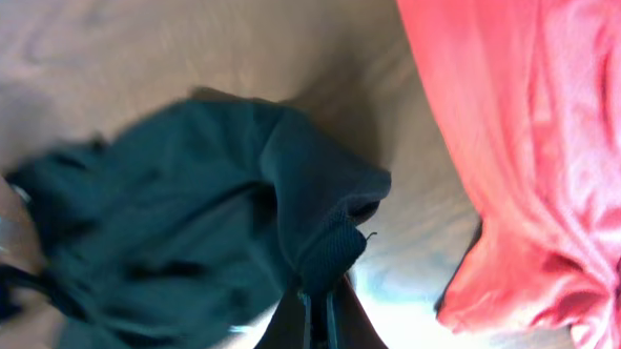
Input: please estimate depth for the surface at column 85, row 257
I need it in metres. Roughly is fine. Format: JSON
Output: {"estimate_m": 0.45}
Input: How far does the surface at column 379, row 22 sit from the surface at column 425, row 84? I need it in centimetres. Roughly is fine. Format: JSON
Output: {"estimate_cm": 9}
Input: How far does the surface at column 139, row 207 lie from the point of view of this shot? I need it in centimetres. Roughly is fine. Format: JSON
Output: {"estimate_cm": 44}
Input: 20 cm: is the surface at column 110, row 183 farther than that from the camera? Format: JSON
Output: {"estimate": true}
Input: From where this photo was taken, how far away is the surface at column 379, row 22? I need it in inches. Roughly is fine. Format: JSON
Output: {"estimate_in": 15}
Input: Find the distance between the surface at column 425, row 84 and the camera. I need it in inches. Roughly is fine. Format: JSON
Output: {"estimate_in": 14}
